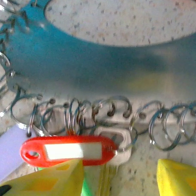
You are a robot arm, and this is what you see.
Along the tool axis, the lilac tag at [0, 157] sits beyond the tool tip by 1 centimeter.
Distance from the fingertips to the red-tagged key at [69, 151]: 3 centimeters.
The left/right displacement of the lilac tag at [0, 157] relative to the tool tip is 7 centimeters left.
